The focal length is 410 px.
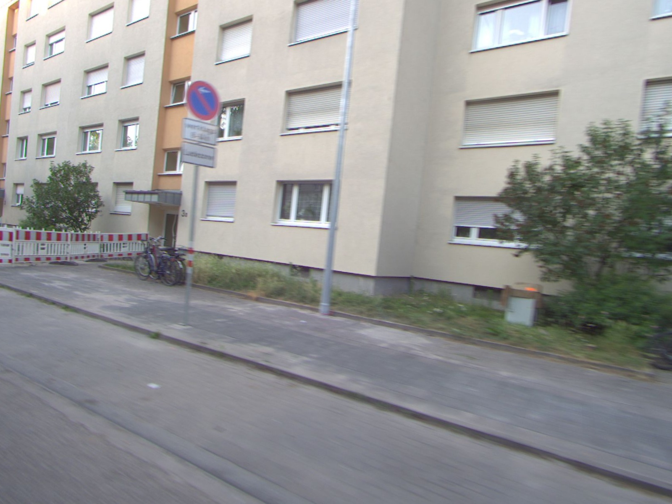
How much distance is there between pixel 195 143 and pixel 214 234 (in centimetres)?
869

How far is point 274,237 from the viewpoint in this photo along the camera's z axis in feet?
43.4

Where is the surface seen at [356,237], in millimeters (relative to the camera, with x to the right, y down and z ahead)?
(558, -380, 11613)

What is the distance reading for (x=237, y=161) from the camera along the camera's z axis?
1430 cm

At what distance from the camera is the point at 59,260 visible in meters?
12.7

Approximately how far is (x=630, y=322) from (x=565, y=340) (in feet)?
3.90

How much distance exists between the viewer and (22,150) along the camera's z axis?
2495cm

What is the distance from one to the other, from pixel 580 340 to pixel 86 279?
1134 cm

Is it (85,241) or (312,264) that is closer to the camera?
(312,264)

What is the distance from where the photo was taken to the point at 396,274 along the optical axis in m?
12.4

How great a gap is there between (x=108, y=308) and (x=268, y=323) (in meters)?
2.94

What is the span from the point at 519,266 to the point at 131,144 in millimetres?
17125

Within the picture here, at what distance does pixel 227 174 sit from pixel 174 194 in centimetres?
258

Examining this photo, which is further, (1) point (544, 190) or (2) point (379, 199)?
(2) point (379, 199)

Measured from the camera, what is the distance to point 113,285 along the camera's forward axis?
987 cm

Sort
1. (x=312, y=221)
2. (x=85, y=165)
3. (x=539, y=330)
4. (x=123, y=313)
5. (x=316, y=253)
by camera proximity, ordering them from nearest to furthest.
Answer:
(x=123, y=313), (x=539, y=330), (x=316, y=253), (x=312, y=221), (x=85, y=165)

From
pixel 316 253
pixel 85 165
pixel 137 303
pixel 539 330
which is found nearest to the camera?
pixel 137 303

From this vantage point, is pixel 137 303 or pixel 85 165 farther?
pixel 85 165

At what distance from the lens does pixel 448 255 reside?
12774mm

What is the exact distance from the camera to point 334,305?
953 cm

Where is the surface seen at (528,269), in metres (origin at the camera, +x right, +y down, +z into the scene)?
(5.24, 0.45, 11.61)

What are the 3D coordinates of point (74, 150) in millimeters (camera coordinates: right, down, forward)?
(-13485, -5023, 20779)

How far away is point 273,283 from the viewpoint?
1049cm
